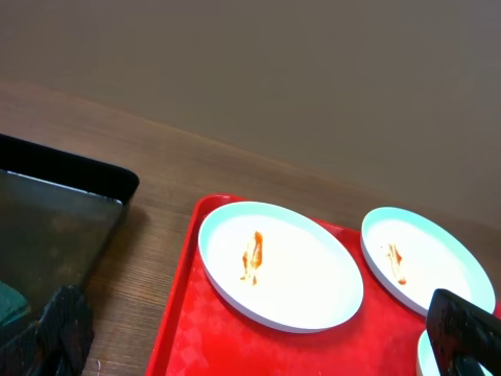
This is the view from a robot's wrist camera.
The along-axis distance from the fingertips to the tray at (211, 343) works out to 11.9 cm.
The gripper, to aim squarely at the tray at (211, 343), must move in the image down.
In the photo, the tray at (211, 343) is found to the left of the gripper.
